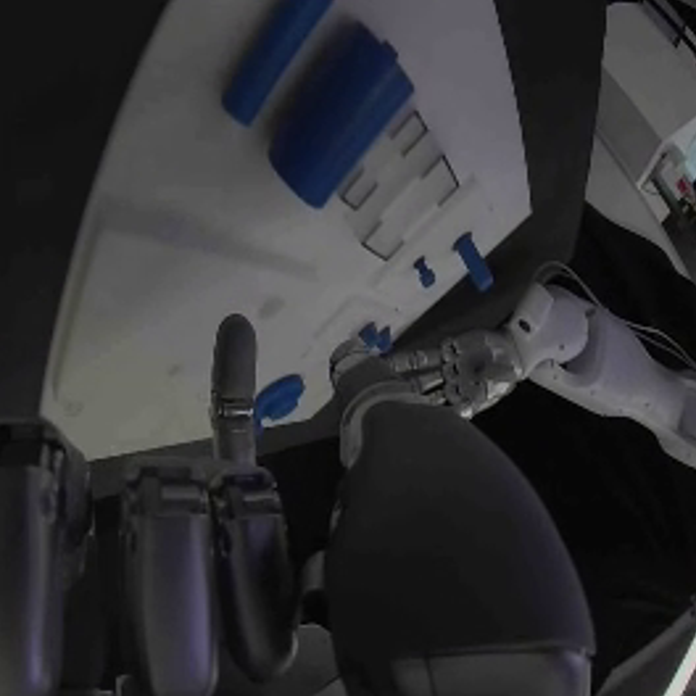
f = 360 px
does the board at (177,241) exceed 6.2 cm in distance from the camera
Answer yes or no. yes
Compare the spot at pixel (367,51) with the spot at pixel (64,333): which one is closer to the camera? spot at pixel (367,51)
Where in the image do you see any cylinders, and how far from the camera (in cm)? (333,93), 12.6 cm
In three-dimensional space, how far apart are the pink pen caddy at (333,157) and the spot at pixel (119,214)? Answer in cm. pink pen caddy not visible
